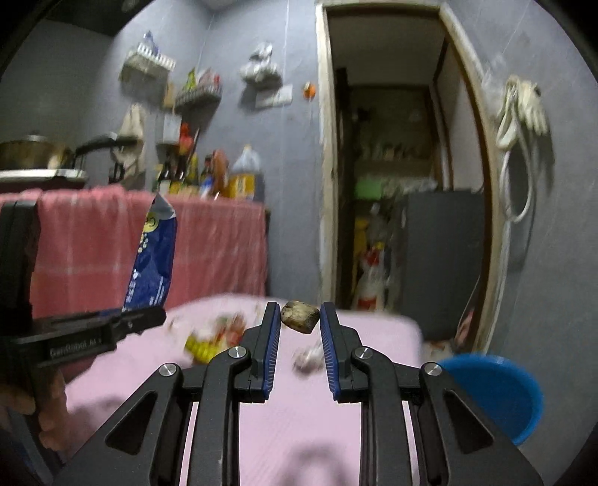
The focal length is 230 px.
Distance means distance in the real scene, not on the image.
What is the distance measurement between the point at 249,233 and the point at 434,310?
1047mm

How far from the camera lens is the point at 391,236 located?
1.617 metres

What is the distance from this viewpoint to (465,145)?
1.146 metres

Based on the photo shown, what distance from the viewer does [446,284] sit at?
1035mm

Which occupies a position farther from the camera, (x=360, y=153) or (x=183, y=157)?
(x=360, y=153)

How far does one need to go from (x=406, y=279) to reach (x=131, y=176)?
4.594ft

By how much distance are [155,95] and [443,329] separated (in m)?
1.979

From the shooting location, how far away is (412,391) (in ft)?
0.201

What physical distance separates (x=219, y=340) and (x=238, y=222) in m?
0.457

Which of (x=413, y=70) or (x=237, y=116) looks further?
(x=413, y=70)

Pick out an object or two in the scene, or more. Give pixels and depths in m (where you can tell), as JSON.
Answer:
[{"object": "pink checked cloth", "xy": [217, 247], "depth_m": 0.597}, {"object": "dark cabinet", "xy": [441, 258], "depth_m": 1.032}, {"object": "table", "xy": [299, 430], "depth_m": 0.158}, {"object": "doorway", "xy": [389, 187], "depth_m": 1.870}, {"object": "blue bucket", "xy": [493, 393]}, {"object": "crumpled silver wrapper", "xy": [308, 361], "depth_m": 0.244}]

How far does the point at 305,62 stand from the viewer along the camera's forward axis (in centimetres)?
78.3

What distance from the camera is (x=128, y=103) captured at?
2.156ft

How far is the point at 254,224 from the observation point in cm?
77.4

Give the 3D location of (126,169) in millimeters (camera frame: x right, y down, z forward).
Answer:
(-687, -323, 703)

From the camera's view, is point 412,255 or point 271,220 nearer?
point 271,220

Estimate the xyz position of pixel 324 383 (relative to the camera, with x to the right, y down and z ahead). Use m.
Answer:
(0.032, 0.152, 0.227)

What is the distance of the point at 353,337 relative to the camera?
0.088 metres
